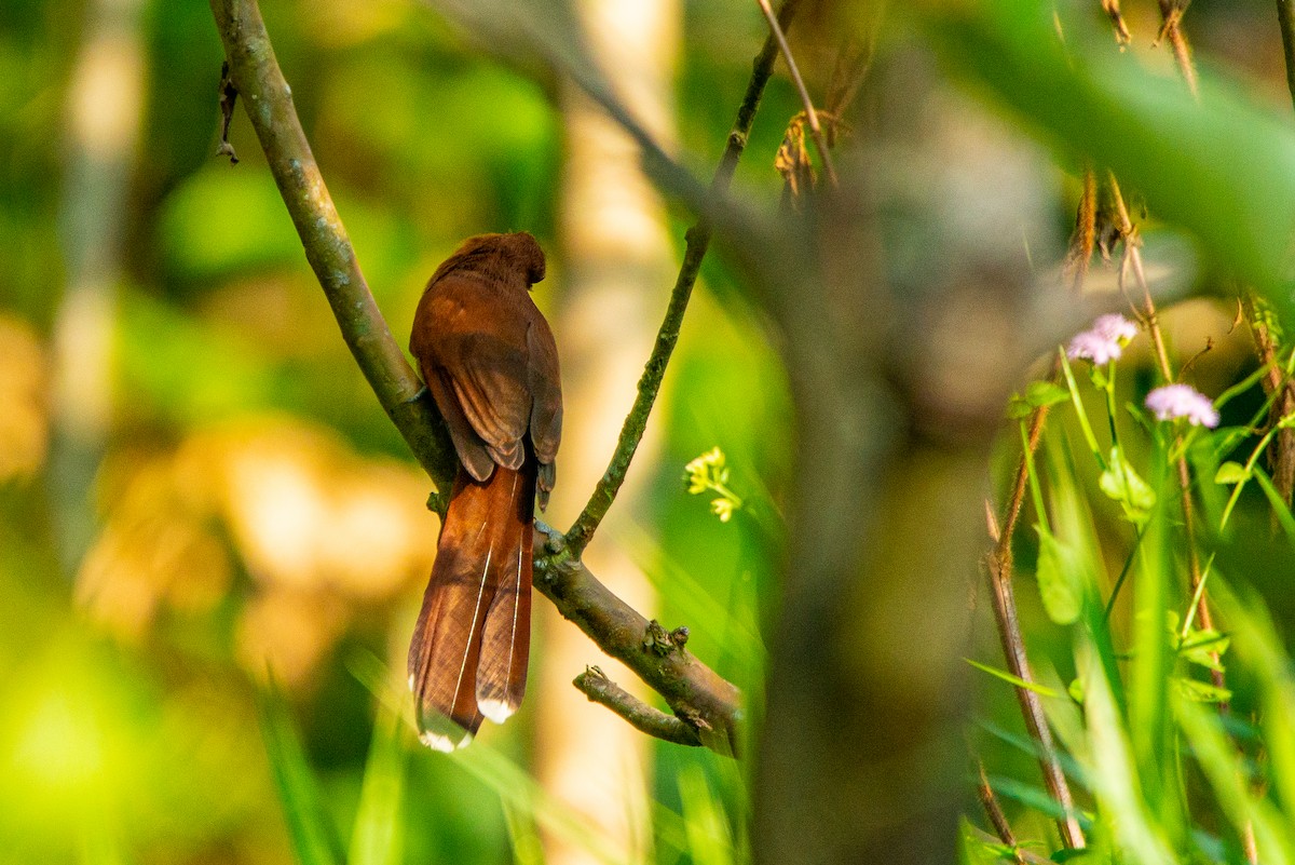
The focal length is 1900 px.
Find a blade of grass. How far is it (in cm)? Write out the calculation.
Pixel: (1012, 678)
Opposite edges: (963, 659), (1061, 695)
Size in the image = √((1061 - 963)² + (695 - 659)²) = 104 px
Real size ≈ 6.8 cm
Distance = focal length · real size / size in the image = 1900 · 6.8 / 104 = 124.2 cm
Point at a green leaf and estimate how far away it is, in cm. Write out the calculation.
Pixel: (1058, 578)
Opposite edges: (1041, 526), (1068, 623)
Size in the image = √((1068 - 1041)² + (623 - 526)²) = 101 px
Real size ≈ 6.7 cm
Distance = focal length · real size / size in the image = 1900 · 6.7 / 101 = 126.0 cm
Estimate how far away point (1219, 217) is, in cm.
68.9
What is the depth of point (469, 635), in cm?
184.4
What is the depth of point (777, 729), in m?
0.93
